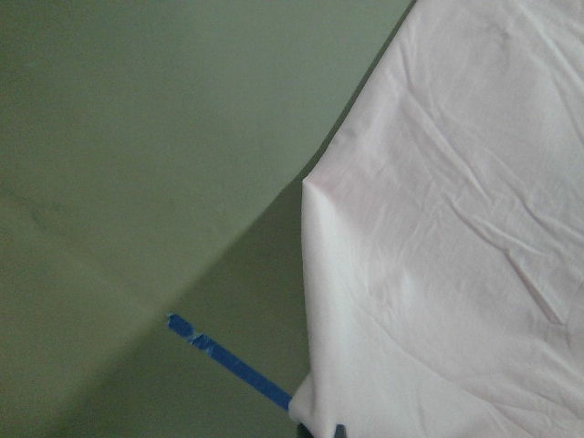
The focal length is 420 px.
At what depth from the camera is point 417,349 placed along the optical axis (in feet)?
1.011

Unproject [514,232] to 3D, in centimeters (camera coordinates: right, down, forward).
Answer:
(16.8, 0.8, 32.1)

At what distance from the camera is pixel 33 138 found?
27.6 centimetres

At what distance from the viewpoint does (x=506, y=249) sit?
1.049 feet

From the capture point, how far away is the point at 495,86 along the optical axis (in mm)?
319

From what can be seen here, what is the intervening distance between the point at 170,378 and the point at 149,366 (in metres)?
0.016

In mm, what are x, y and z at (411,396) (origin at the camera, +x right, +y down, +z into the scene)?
(86, 127, 307)

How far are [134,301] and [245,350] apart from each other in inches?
3.22

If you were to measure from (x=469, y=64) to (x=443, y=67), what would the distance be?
0.068 feet

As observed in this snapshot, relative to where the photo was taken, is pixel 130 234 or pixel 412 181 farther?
pixel 412 181

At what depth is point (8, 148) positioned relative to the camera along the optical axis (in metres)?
0.274

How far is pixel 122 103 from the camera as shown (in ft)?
0.931

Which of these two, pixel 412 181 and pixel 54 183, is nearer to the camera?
pixel 54 183

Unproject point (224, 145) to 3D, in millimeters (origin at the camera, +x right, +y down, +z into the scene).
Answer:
(-47, -52, 293)

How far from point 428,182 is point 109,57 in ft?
0.780

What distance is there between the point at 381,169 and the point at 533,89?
0.445 feet

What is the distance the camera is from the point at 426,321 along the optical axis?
12.20 inches

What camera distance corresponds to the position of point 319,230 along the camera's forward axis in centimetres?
30.0

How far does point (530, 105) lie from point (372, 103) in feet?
0.409

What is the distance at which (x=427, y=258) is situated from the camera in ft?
1.020
